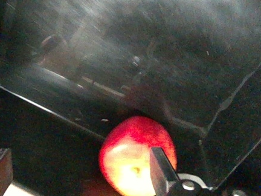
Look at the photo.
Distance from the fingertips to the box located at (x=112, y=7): 14 cm.
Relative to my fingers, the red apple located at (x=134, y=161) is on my right.
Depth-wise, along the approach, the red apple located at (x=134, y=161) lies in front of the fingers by 7 cm.
